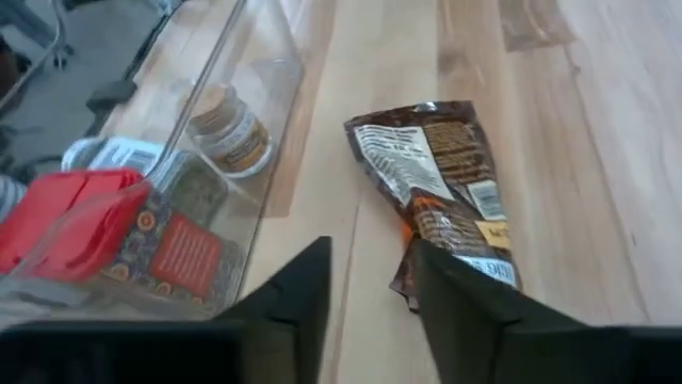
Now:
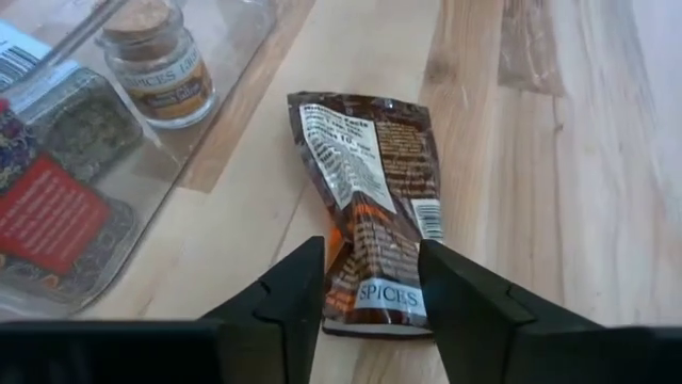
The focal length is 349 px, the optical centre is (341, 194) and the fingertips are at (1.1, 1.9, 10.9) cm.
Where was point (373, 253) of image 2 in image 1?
[435, 234]
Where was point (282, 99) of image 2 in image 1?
[334, 128]
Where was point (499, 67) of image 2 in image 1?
[504, 37]
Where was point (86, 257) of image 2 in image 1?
[215, 283]
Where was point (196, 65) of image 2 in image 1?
[253, 122]
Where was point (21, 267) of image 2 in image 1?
[179, 292]
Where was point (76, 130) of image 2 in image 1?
[184, 196]
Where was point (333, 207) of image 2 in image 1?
[398, 206]
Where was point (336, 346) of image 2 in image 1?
[416, 322]
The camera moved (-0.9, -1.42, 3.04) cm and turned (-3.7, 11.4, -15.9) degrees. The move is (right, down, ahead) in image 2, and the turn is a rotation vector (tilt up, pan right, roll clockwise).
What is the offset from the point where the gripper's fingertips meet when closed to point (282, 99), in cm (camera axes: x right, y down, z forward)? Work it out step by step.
Same point in image 1: (334, 128)
Lens distortion: small
Without the rotation = (334, 128) rotated by (3.7, -11.4, 15.9) degrees = (286, 94)
Disparity in y = 94 - 99 = -5 px, too small to triangulate
Estimated depth ≈ 20.2 cm
Right of the camera = (x - centre x) * depth / focal length = (282 - 341) * 20.2 / 349 = -3.4 cm
Down from the camera = (y - centre y) * depth / focal length = (99 - 194) * 20.2 / 349 = -5.5 cm
Offset = (right, down, depth) - fingertips = (-3.4, -5.5, 20.2) - (1.1, 1.9, 10.9) = (-4.5, -7.4, 9.3) cm
Between the fingers? no
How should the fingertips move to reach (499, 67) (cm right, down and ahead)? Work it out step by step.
Same point in image 1: (504, 37)
Lens distortion: small
Without the rotation = (504, 37) rotated by (3.7, -11.4, 15.9) degrees = (466, 63)
Disparity in x = 466 - 499 = -33 px
Pixels from centre = 466 - 341 = 125 px
Depth = (focal length * move right - pixels from centre * move ahead) / disparity = (349 * (-0.9) - 125 * 3.04) / (-33) = (-314.1 - 380) / (-33) = -694.1 / (-33) = 21.0 cm
Right of the camera = (x - centre x) * depth / focal length = (499 - 341) * 21.0 / 349 = 9.5 cm
Down from the camera = (y - centre y) * depth / focal length = (67 - 194) * 21.0 / 349 = -7.6 cm
Offset = (right, down, depth) - fingertips = (9.5, -7.6, 21.0) - (1.1, 1.9, 10.9) = (8.4, -9.5, 10.1) cm
Between the fingers? no
